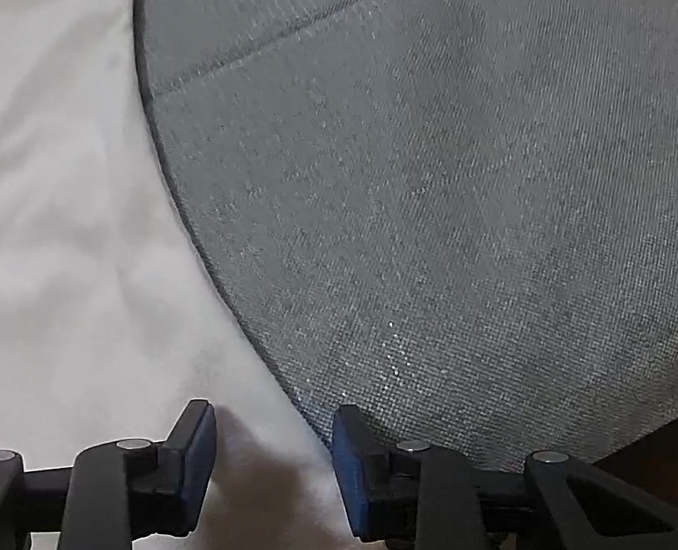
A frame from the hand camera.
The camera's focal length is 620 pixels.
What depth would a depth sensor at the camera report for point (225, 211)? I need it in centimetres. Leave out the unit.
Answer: 20.1
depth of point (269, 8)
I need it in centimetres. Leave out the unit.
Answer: 23.3
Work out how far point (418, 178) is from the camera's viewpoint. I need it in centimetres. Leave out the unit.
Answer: 19.5
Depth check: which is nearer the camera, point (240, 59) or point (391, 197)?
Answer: point (391, 197)
